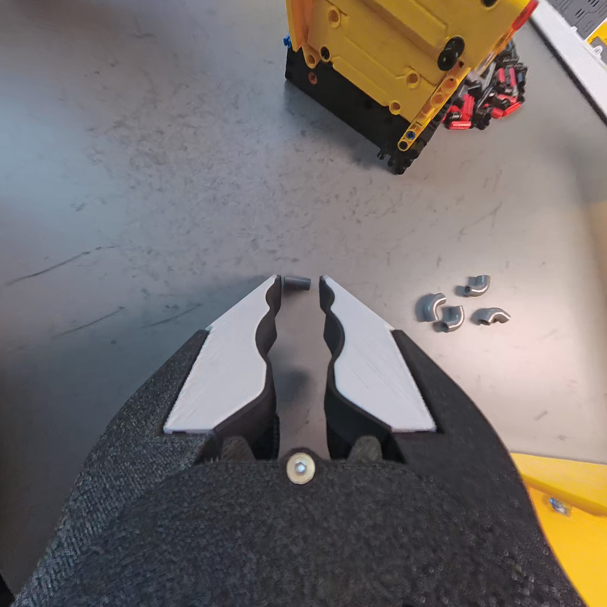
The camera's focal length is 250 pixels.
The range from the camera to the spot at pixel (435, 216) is 7in.
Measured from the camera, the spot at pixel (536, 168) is 8in away.
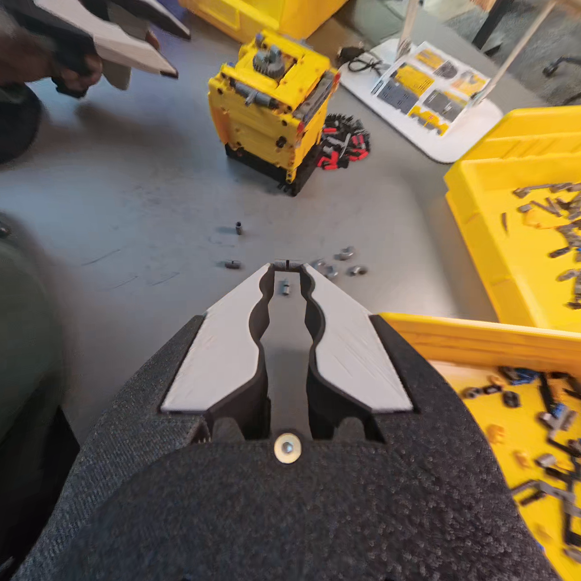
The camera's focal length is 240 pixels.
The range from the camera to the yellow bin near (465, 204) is 11in.
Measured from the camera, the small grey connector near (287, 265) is 6in away.
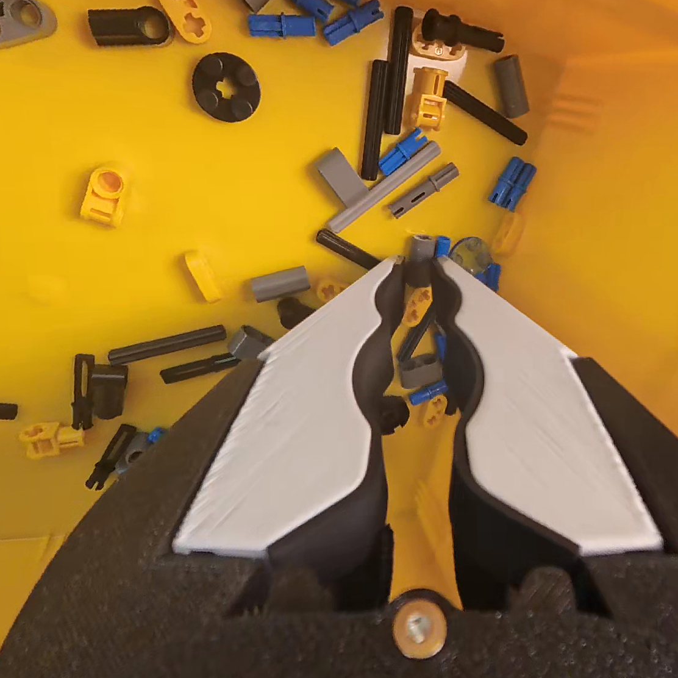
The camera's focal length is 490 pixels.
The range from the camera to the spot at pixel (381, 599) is 7in.
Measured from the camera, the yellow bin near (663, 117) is 4in away.
